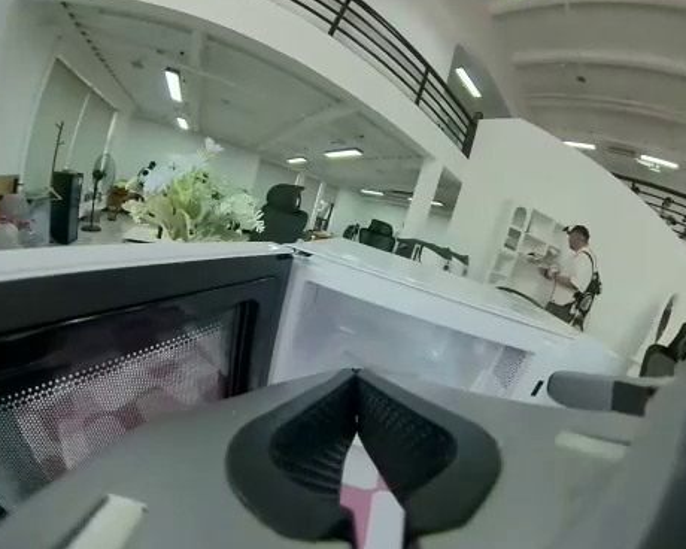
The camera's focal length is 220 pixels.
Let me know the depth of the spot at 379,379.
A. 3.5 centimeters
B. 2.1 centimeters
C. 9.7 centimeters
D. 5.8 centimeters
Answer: C.
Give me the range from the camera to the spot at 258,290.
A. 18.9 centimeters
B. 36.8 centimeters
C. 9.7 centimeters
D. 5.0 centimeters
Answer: A.
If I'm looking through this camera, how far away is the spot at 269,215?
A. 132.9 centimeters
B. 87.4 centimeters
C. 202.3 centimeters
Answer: A.
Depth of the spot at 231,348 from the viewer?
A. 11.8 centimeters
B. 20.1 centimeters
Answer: B.
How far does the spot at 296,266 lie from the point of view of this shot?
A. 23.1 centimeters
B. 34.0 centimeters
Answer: A.
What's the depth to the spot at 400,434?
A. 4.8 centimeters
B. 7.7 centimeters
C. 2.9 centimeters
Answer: B.
